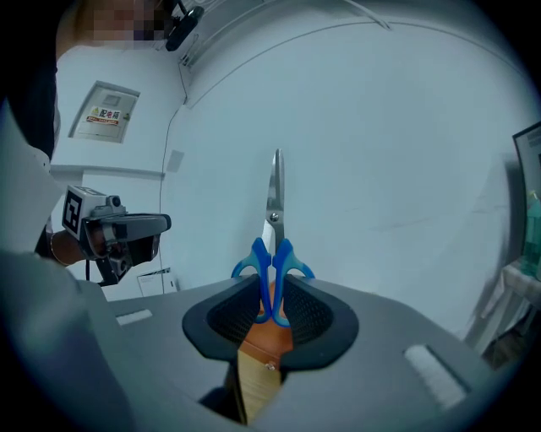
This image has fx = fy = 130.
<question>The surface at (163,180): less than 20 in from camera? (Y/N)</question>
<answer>N</answer>
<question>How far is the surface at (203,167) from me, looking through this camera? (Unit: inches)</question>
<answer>29.3</answer>
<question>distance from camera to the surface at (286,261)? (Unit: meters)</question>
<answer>0.107</answer>
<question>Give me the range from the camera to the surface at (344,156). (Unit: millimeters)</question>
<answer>377</answer>
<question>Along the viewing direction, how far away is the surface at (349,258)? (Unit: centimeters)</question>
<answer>38.1</answer>
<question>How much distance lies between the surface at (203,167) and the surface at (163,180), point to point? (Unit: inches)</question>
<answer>20.6</answer>
